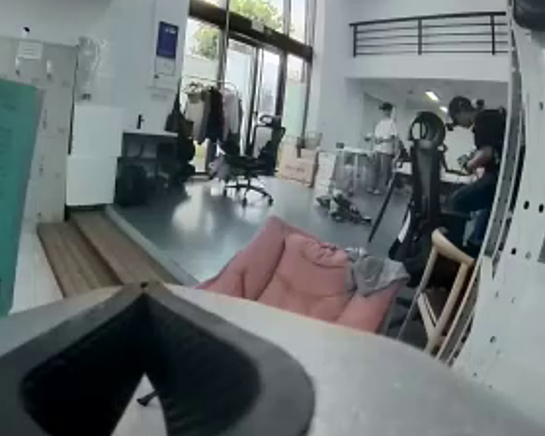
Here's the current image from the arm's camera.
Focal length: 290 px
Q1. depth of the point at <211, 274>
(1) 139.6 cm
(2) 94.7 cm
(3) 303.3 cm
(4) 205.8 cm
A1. (4)

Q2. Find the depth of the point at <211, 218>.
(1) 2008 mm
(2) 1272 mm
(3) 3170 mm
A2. (3)

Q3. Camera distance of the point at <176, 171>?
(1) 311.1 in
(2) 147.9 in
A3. (2)

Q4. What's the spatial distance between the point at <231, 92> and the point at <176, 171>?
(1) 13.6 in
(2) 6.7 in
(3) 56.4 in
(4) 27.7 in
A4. (3)

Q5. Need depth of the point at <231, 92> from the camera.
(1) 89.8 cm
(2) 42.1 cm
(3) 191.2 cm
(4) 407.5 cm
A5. (4)

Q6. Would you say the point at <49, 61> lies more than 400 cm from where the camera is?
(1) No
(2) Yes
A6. (1)

